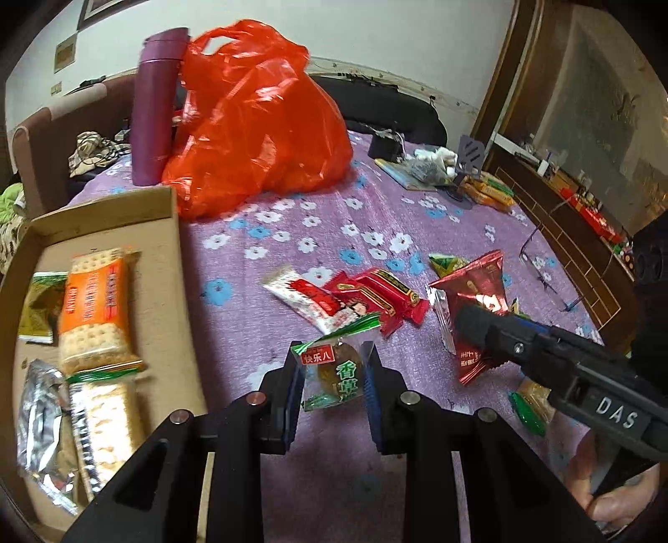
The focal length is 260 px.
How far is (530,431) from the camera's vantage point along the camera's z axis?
5.83 inches

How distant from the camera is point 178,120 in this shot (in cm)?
28.3

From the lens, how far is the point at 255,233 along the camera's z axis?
0.25 m

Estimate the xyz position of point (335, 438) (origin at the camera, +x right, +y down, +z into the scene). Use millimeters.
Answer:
(2, 97, 137)

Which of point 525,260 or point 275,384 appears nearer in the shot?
point 275,384

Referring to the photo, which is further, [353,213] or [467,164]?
[467,164]

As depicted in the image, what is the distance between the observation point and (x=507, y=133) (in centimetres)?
101.9

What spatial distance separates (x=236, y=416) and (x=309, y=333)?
11.9 centimetres

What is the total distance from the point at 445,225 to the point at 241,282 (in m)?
0.28

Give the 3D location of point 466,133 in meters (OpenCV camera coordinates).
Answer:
(0.973, -1.081, 1.470)

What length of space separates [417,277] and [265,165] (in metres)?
0.20

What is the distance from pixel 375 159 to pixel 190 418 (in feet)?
1.69

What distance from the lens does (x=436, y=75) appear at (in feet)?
3.87

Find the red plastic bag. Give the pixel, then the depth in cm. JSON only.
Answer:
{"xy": [259, 121], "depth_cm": 22.0}

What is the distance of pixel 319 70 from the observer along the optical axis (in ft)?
3.81

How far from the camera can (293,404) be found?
0.08m

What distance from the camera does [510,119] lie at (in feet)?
3.13

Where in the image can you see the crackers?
(94,309)

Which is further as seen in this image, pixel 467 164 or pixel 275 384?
pixel 467 164
